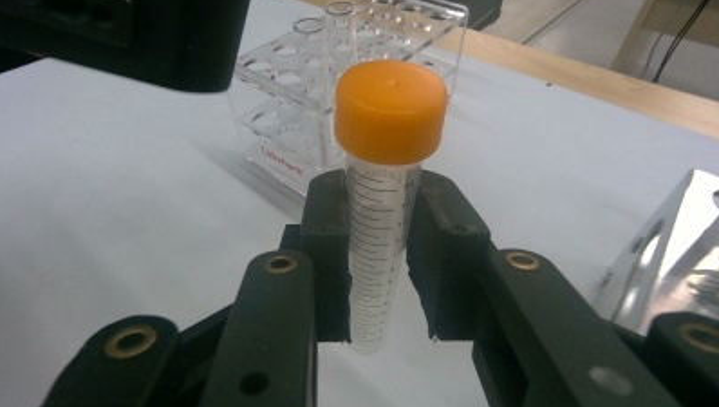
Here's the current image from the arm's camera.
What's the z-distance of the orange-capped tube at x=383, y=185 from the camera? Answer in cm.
7.3 centimetres
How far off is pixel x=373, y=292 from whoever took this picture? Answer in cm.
10.2 centimetres
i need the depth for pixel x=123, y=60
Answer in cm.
7.4 centimetres
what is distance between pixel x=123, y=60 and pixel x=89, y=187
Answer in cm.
23.1 centimetres
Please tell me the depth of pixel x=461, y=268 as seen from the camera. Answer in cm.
7.7 centimetres
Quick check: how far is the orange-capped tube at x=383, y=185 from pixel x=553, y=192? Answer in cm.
22.0 centimetres
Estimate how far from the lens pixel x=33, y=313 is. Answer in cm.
19.7 centimetres
